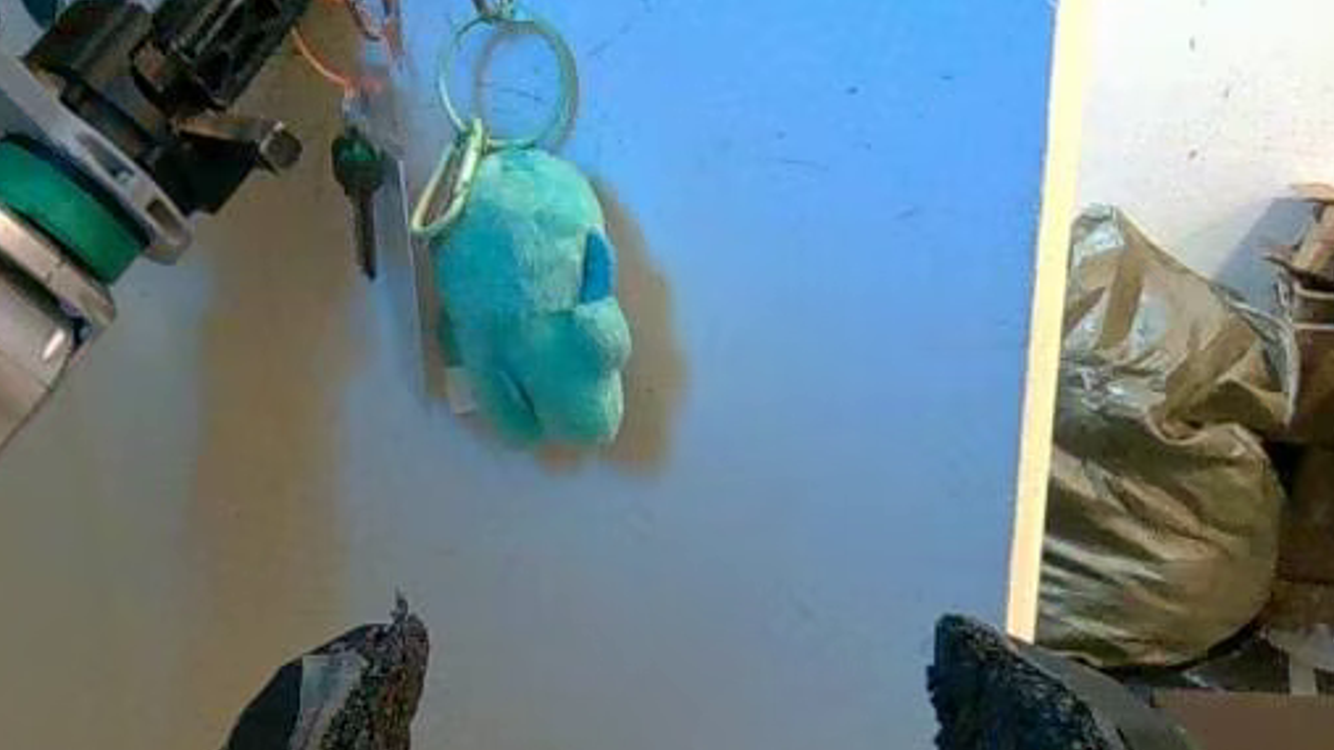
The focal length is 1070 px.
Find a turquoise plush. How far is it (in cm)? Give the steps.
Pixel: (527, 264)
Opposite edges: (511, 152), (552, 444)
Size in the image = sqrt((552 - 511)^2 + (444 - 152)^2) = 295 px
Physical size ≈ 9.2 cm
Distance = focal length * physical size / size in the image = 1070 * 9.2 / 295 = 33.4 cm
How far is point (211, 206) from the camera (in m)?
0.329
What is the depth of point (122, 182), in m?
0.296
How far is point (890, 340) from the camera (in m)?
0.310
